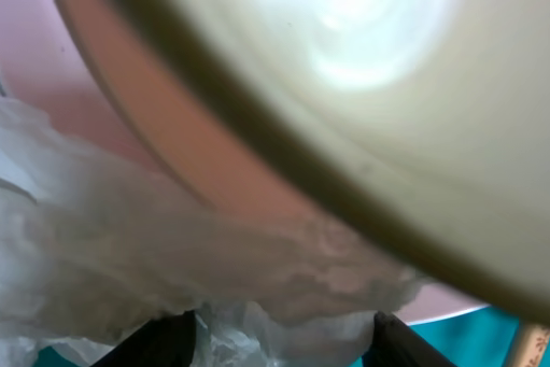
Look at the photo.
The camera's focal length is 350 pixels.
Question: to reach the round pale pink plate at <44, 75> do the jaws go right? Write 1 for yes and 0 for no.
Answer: 0

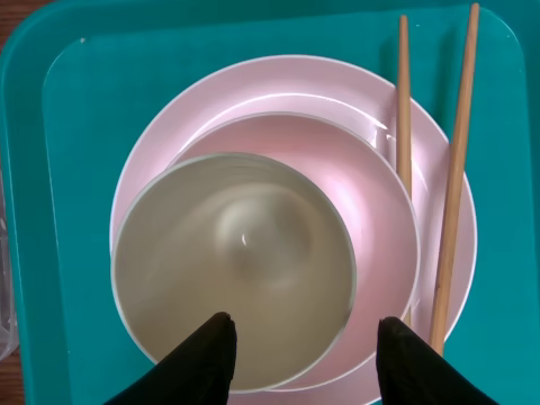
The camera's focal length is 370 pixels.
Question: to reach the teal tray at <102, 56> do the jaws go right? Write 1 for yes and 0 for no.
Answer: 0

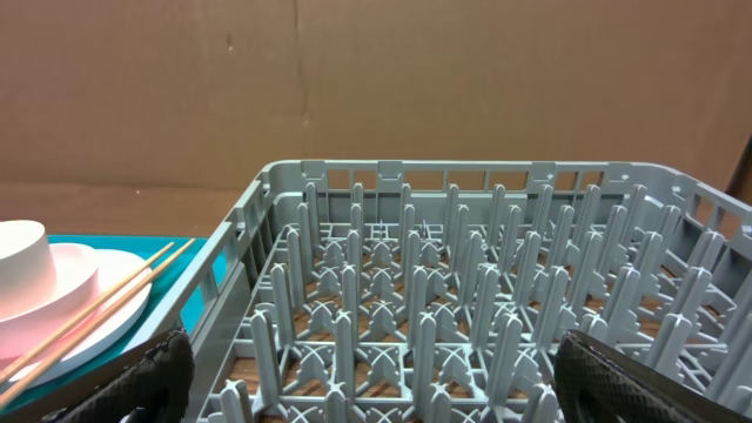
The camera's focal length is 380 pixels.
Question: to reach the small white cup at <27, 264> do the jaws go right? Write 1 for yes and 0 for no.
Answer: 0

